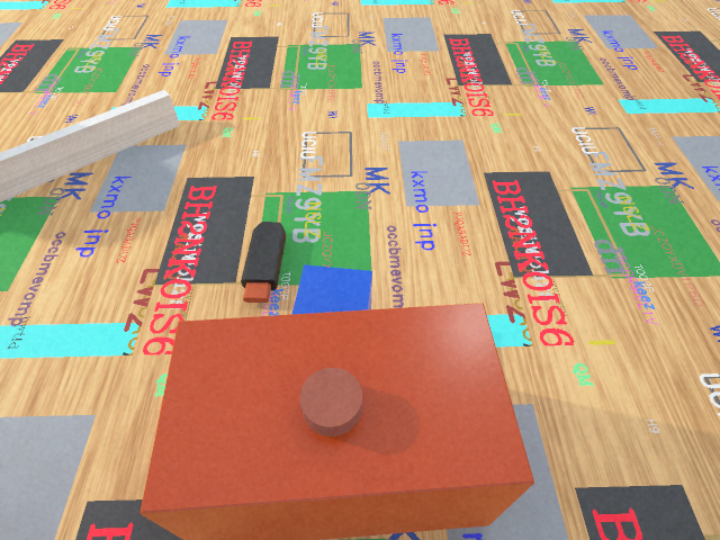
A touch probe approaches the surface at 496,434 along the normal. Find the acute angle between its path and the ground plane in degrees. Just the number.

90

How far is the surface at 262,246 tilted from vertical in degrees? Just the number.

90

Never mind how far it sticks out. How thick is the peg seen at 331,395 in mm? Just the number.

18

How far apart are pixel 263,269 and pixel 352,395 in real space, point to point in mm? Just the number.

119

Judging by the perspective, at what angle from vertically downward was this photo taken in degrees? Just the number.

39

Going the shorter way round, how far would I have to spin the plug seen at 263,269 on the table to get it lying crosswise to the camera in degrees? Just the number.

88

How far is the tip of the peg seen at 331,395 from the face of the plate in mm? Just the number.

8

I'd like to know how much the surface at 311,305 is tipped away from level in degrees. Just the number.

0

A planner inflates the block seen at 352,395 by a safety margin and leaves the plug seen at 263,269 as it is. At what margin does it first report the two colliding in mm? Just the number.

45

